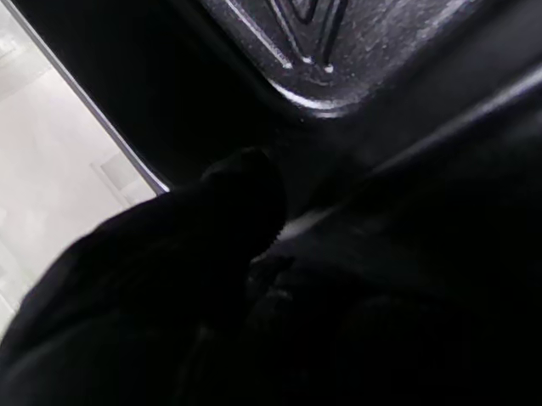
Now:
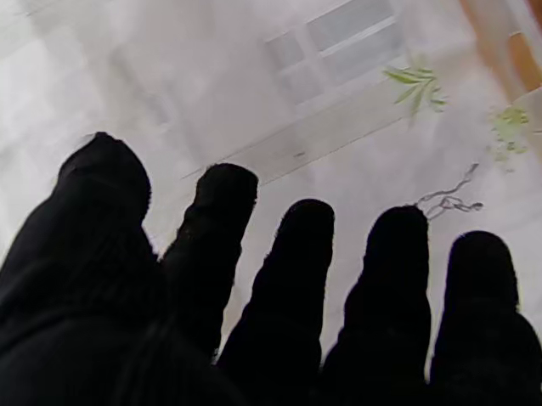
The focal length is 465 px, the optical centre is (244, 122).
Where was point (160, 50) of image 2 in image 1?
out of view
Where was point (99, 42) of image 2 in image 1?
out of view
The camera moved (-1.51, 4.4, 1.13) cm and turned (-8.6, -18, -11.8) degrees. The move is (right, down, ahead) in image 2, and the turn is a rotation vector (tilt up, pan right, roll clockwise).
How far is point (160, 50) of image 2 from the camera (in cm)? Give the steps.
Match in image 1: out of view, so can't triangulate
Estimated depth ≈ 52.9 cm
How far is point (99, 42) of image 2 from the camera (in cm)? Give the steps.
Match in image 1: out of view, so can't triangulate
Estimated depth ≈ 53.3 cm
